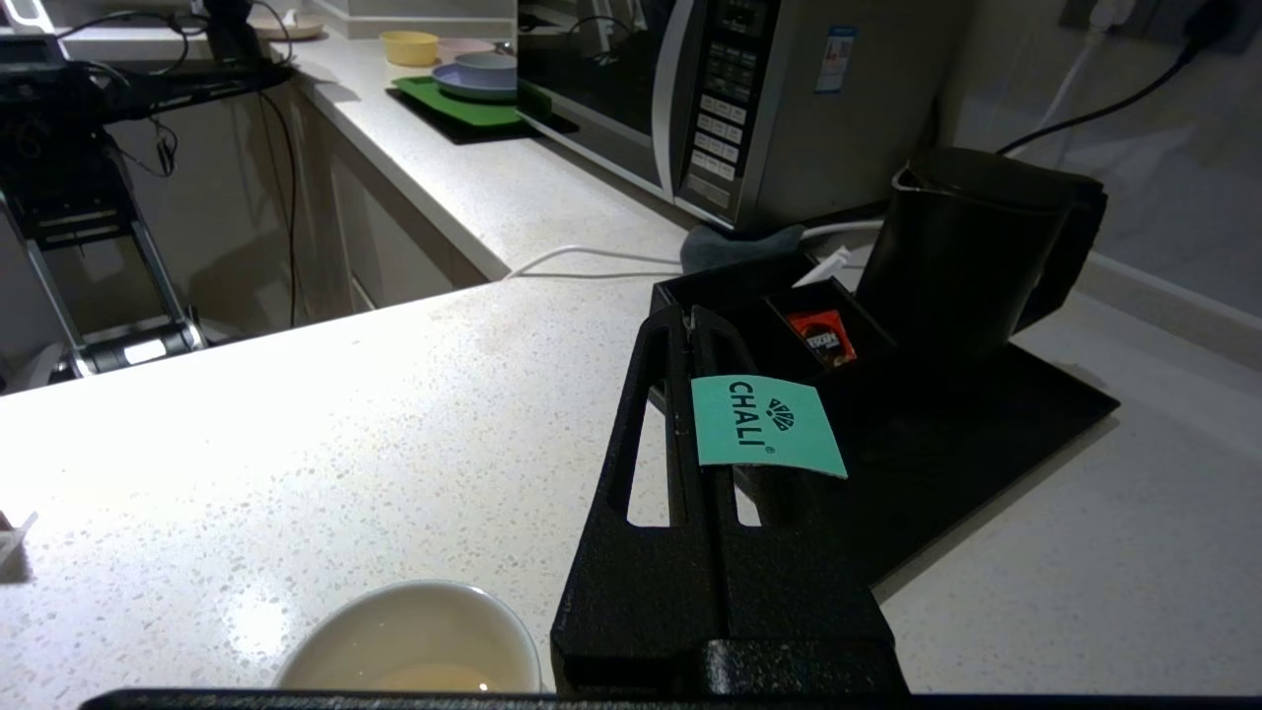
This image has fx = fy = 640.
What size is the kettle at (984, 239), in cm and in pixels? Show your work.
Physical size: about 16.2 cm
Edge pixels: (943, 365), (1010, 160)
Apparent size = sqrt((1010 - 943)^2 + (365 - 160)^2) = 216 px
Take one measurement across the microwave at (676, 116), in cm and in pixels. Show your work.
Physical size: about 53.8 cm
Edge pixels: (523, 116), (927, 116)
Apparent size = 927 - 523 = 404 px
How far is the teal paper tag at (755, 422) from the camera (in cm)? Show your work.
Physical size: about 2.0 cm
Edge pixels: (695, 417), (831, 430)
Apparent size = sqrt((831 - 695)^2 + (430 - 417)^2) = 137 px
Depth = focal length * physical size / apparent size = 640 * 2.0 / 137 = 9.3 cm
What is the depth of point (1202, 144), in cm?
63.8
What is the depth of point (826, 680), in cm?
6.0
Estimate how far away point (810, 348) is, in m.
0.46
